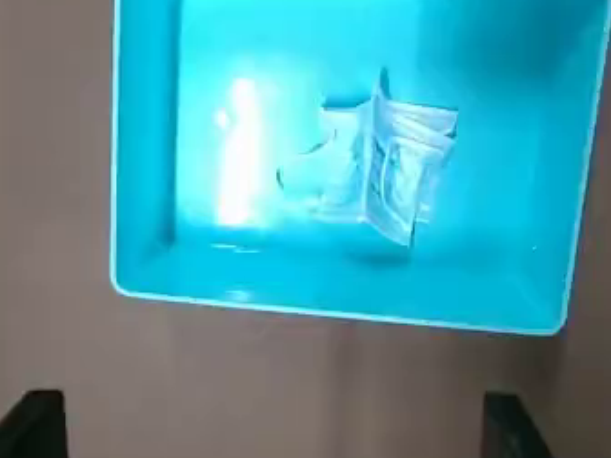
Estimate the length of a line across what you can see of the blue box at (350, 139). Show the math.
True size: about 32.7 cm
Endpoints: (114, 120), (587, 158)
Size in the image = sqrt((587 - 114)^2 + (158 - 120)^2) = 475 px
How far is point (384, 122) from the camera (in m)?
0.568
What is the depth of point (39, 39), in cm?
57.9
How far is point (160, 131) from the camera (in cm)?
56.6
